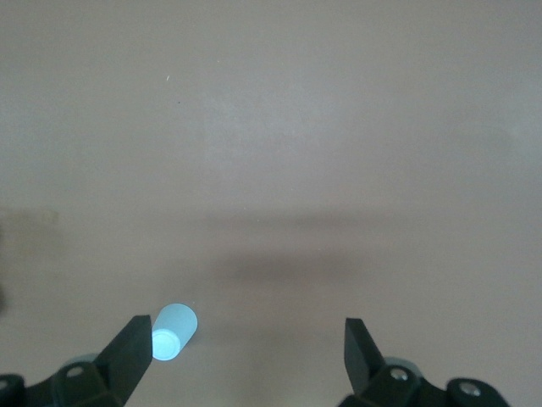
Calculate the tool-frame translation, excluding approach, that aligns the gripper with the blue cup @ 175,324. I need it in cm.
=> Move the gripper 14.9 centimetres to the left and 18.4 centimetres down.
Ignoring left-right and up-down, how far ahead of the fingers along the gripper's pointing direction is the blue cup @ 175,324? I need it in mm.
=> Roughly 366 millimetres.
